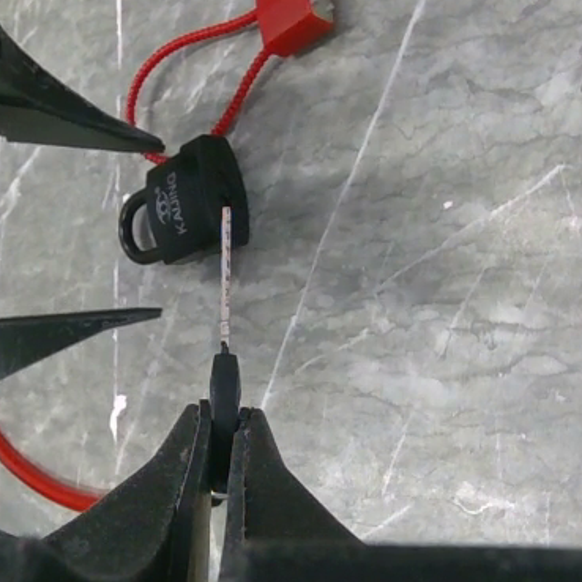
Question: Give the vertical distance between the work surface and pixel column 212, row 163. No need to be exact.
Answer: 2 cm

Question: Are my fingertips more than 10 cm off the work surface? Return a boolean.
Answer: true

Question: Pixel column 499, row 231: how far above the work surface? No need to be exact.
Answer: 0 cm

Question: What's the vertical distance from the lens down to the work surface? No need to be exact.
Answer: 28 cm

